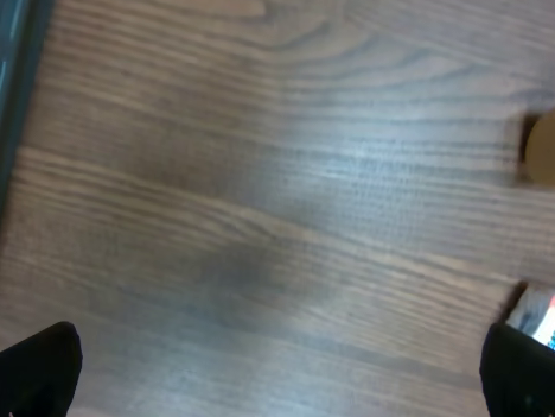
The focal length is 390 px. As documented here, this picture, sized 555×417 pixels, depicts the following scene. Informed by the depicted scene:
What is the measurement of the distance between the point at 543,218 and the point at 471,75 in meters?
0.10

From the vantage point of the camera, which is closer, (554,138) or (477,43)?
(554,138)

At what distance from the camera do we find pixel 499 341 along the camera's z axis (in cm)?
8.2

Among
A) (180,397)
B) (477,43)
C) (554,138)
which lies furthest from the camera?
(180,397)

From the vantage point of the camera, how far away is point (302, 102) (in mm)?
237

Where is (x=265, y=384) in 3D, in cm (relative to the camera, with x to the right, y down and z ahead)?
(-0.8, 11.8, 25.8)

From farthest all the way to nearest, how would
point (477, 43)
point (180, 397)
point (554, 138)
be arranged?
point (180, 397), point (477, 43), point (554, 138)

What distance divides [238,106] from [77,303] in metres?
0.17

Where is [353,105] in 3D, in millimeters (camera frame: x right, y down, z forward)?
(47, -64, 238)

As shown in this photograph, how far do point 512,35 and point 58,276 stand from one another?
1.060ft

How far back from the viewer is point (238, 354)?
0.26 metres

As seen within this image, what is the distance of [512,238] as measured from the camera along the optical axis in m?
0.25

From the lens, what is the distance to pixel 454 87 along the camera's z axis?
23.8 centimetres

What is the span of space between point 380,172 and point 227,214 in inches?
3.93

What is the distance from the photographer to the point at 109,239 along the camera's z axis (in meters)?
0.24

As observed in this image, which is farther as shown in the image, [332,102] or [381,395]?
[381,395]

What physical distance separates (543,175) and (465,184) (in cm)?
4.2

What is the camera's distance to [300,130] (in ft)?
0.79

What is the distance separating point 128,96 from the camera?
0.23 m

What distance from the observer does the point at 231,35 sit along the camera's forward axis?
0.23 metres

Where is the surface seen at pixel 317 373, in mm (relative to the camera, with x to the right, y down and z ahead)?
(27, 110, 257)

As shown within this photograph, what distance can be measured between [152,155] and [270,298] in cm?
11.8
